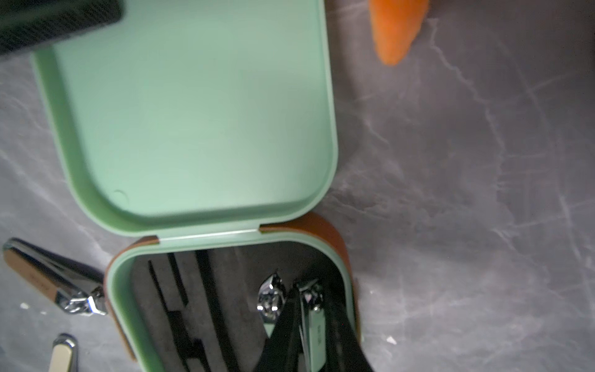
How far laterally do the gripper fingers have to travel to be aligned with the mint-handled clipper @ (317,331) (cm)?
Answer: 0.6 cm right
